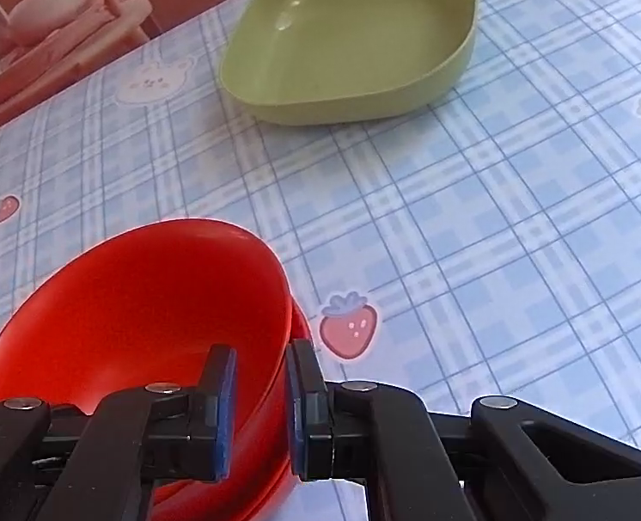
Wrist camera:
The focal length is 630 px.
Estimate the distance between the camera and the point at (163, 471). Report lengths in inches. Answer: Approximately 3.6 in.
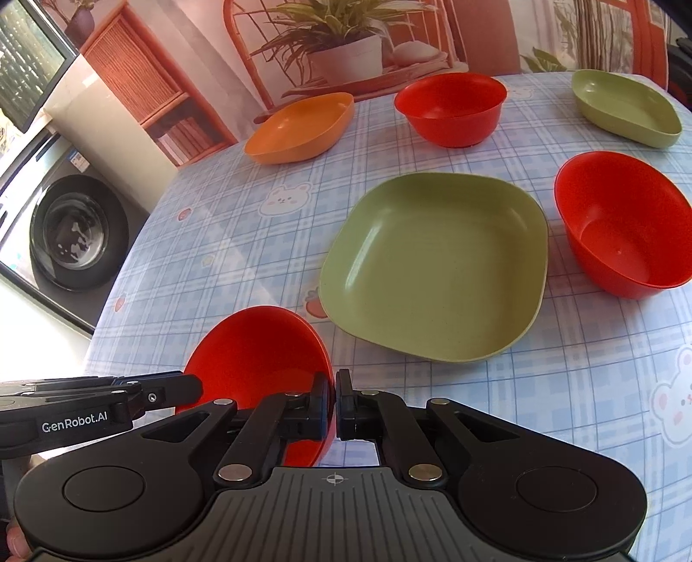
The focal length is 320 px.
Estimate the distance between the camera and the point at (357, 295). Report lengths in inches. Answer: Approximately 9.3 in.
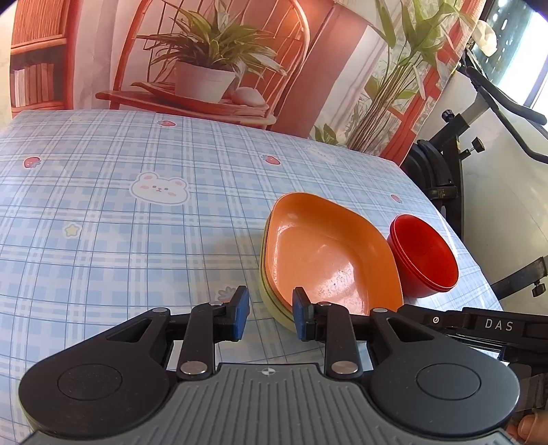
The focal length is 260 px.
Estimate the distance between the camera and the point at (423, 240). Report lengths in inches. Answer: Approximately 11.8 in.
